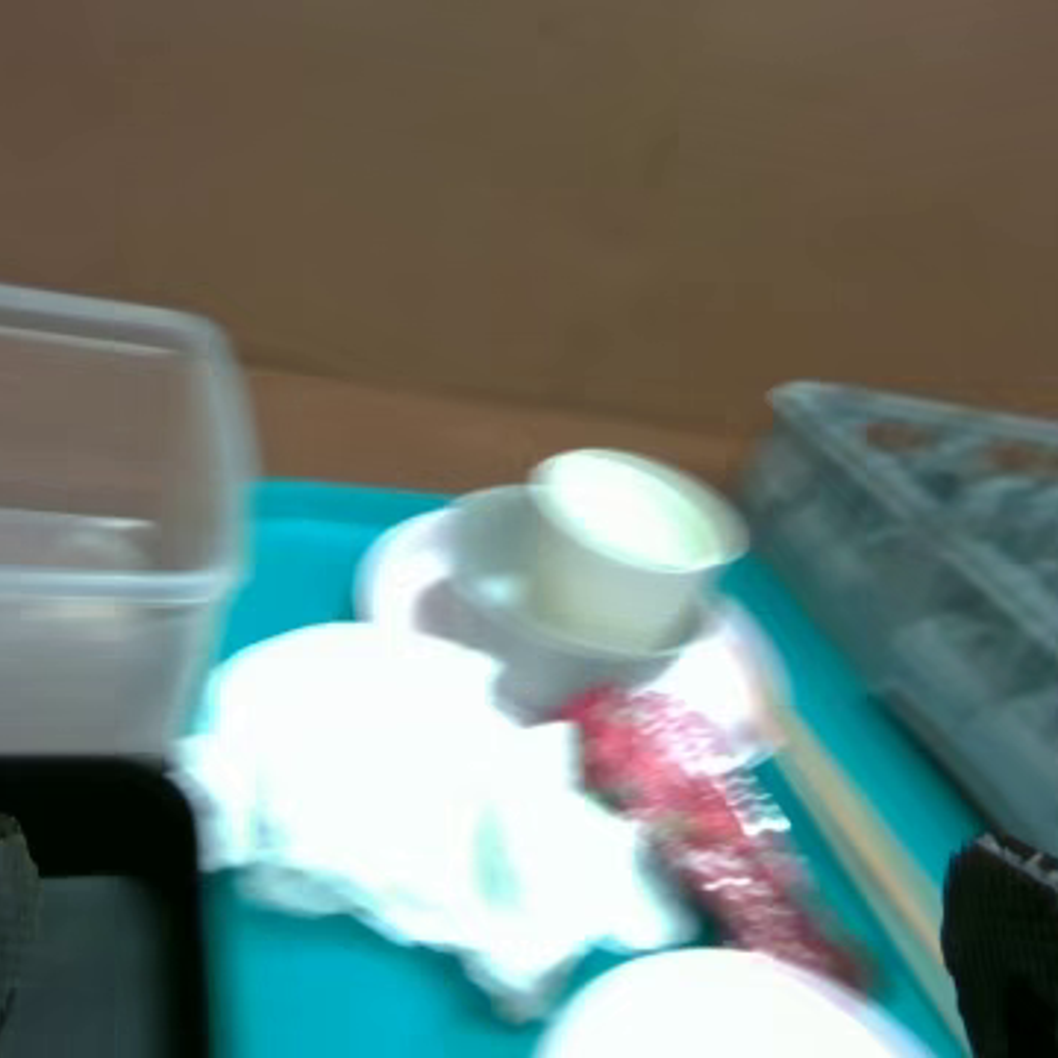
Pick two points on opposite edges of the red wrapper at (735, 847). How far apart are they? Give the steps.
Actual size ≈ 12.4 cm
Edge pixels: (592, 692), (863, 985)
Apparent size = √((863 − 592)² + (985 − 692)²) = 399 px
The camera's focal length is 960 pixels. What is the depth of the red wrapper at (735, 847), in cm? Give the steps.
Distance = focal length × actual size ÷ apparent size = 960 × 12.4 ÷ 399 = 29.8 cm
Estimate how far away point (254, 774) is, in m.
0.287
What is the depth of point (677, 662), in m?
0.366
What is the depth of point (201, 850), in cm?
25.6
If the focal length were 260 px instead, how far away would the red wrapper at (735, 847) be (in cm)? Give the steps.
Distance = focal length × actual size ÷ apparent size = 260 × 12.4 ÷ 399 = 8.1 cm
